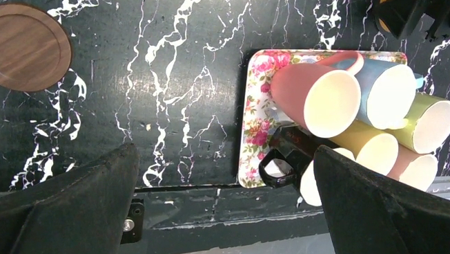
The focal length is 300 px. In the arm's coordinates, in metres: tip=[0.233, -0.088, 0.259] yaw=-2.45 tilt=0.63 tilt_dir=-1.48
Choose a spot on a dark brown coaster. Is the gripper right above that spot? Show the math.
Dark brown coaster: at (20, 47)
Spot straight below the gripper: (150, 59)
Gap right in the picture ≈ -0.130 m
Gap up in the picture ≈ 0.023 m
Picture right, in the arm's axes = (cos(yaw), sin(yaw)) = (cos(-2.45), sin(-2.45)) = (-0.770, -0.638)
Picture up, in the arm's axes = (-sin(yaw), cos(yaw)) = (0.638, -0.770)
Move = gap right · picture right + gap up · picture up = -0.130 · (-0.770, -0.638) + 0.023 · (0.638, -0.770) = (0.115, 0.065) m
New position = tip + move = (0.233, -0.088) + (0.115, 0.065) = (0.348, -0.023) m
Distance to move = √(0.115² + 0.065²) = 0.132 m
Lined up (within 0.02 m)? 0.132 ≥ 0.02, so no
